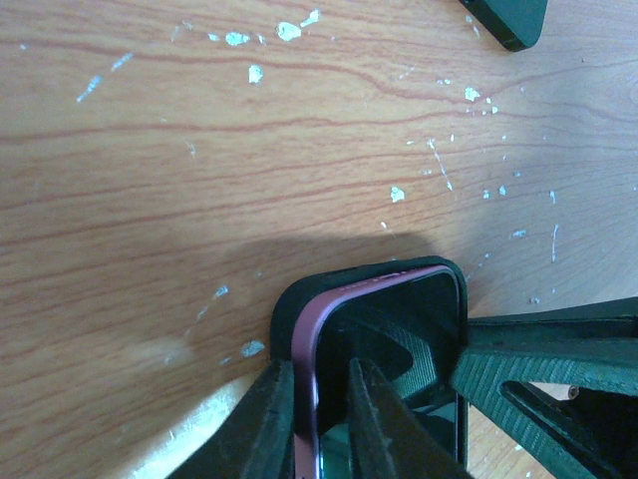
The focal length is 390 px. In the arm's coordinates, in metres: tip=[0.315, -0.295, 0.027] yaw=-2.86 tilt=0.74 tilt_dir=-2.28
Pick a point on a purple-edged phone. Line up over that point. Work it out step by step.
Purple-edged phone: pixel (304, 463)
Going straight down, the gripper lands at: (321, 383)
Error right in the image ≈ -0.004 m
Error up in the image ≈ -0.019 m
Image right, in the arm's axes = (cos(yaw), sin(yaw)) = (cos(-2.86), sin(-2.86)) = (-0.961, -0.278)
Image up, in the arm's axes = (-sin(yaw), cos(yaw)) = (0.278, -0.961)
Move = error right × image right + error up × image up = -0.004 × (-0.961, -0.278) + (-0.019) × (0.278, -0.961) = (-0.001, 0.019) m
Target = tip + move = (0.315, -0.295) + (-0.001, 0.019) = (0.314, -0.276) m
Distance to move = √((-0.001)² + 0.019²) = 0.019 m
Lined up already (within 0.02 m)? 0.019 < 0.02, so yes
